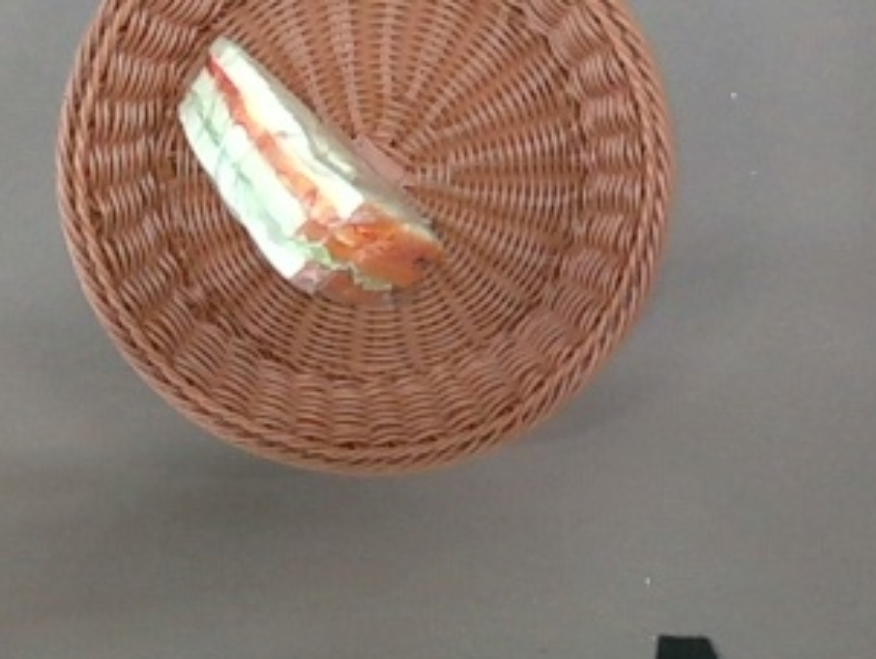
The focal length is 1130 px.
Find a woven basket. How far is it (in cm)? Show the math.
Position in the image: (413, 1)
Endpoints: (59, 165), (668, 165)
Size in the image = 668 − 59 = 609 px
Real size ≈ 28.9 cm
Depth = focal length × real size / size in the image = 1130 × 28.9 / 609 = 53.6 cm
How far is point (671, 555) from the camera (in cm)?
63.8
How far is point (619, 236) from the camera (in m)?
0.552
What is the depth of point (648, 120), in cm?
52.8
